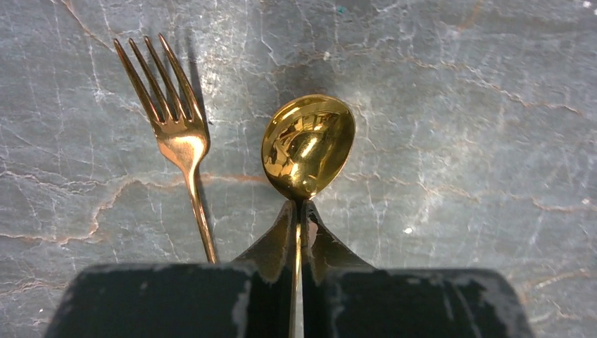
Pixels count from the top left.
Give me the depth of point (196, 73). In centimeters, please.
13.1 cm
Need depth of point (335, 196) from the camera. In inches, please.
6.3 in
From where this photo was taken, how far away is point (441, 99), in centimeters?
14.4 cm
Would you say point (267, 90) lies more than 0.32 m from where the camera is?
no
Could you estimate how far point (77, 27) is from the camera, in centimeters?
12.0 cm
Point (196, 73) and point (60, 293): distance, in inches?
6.0 in
